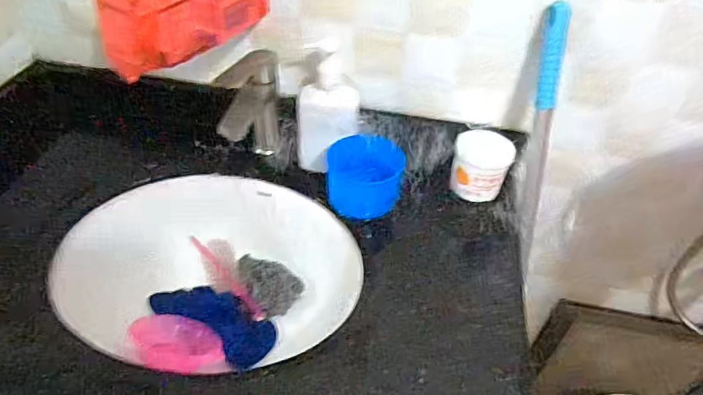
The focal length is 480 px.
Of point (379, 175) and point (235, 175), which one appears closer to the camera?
point (379, 175)

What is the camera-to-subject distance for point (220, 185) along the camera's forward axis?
0.760 m

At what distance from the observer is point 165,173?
28.97 inches

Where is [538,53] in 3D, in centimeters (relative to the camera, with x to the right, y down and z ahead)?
(24.3, -18.7, 62.7)

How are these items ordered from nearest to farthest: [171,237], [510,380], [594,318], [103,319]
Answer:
[510,380], [103,319], [171,237], [594,318]

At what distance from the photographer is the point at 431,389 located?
508 millimetres

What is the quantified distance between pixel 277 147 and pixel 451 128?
0.269 meters

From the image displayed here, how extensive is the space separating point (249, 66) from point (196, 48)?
0.123 meters

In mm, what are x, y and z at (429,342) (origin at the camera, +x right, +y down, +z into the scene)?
(88, 165, 550)

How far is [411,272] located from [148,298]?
39.3 centimetres

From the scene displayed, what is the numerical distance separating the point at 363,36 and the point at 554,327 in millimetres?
759

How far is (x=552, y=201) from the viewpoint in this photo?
2.696ft

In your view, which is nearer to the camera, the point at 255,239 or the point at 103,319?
the point at 103,319

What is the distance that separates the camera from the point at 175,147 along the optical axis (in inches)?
29.52

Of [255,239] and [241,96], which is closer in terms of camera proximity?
[241,96]

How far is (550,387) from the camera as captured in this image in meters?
1.047

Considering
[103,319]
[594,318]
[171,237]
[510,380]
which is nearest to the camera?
[510,380]

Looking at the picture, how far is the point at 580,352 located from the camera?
1045 millimetres

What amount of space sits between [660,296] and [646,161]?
345 mm

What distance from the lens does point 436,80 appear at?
2.387 ft

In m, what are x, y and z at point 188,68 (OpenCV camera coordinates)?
(-0.255, -0.201, 0.756)

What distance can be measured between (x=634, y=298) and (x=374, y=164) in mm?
651

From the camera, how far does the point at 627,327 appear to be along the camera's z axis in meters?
1.022
